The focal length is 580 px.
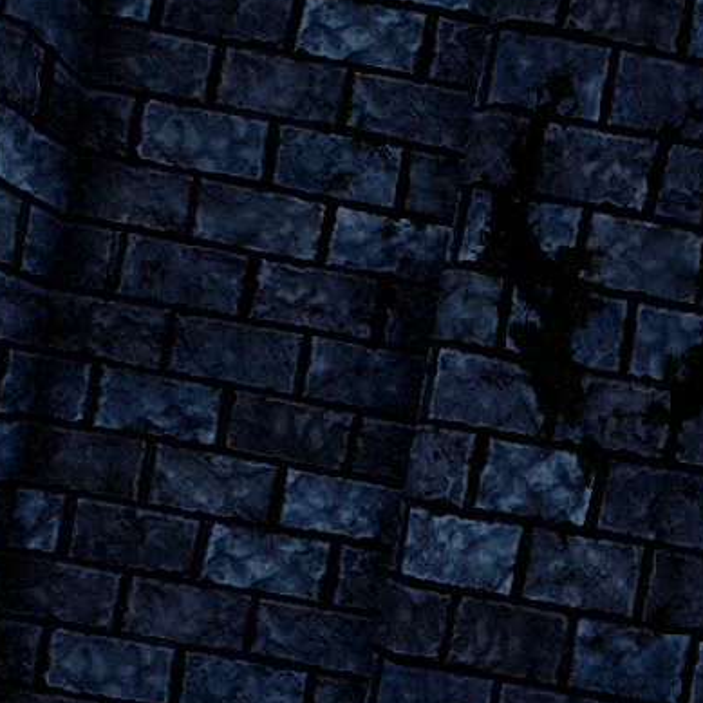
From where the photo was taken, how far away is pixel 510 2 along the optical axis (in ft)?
4.67

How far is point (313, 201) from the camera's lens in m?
1.73

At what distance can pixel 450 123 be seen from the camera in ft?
5.58

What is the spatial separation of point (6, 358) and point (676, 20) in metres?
1.84

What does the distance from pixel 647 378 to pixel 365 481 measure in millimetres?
794

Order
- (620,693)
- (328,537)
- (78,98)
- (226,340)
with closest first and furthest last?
1. (620,693)
2. (328,537)
3. (226,340)
4. (78,98)

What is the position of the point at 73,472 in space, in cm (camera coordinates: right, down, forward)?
(-77, 35, 173)

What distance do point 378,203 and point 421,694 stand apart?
50.8 inches

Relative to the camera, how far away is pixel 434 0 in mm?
1752

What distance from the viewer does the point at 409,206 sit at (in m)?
1.69

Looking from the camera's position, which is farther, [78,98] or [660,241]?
[78,98]

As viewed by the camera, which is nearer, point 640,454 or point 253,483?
point 640,454

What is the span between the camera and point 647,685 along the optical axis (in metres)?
1.17

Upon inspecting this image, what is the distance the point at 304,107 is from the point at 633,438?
1267 mm

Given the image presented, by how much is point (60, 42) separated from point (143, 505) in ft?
3.99

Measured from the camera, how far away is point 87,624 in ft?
5.48

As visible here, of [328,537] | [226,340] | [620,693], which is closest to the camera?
[620,693]

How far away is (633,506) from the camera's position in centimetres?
123

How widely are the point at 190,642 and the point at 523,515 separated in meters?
1.02

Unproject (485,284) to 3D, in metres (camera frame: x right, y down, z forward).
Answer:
(0.31, -0.15, 1.34)

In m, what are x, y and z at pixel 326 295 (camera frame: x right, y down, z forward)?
(-0.06, -0.15, 1.69)

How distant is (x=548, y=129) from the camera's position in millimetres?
1367

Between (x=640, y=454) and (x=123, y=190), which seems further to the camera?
(x=123, y=190)
